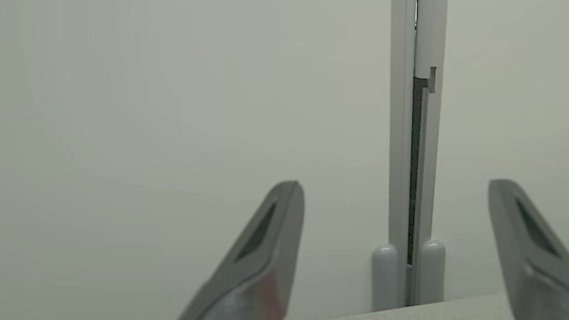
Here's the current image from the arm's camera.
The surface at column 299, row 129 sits 59 cm from the camera.
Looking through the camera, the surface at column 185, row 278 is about 65 cm away.
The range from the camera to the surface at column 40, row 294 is 65 cm.
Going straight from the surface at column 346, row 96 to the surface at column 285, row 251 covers 50 cm.
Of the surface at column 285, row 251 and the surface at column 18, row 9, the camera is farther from the surface at column 18, row 9.
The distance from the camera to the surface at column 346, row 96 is 58 cm.
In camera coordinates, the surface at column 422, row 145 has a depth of 60 cm.
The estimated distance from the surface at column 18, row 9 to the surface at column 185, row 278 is 35 cm.
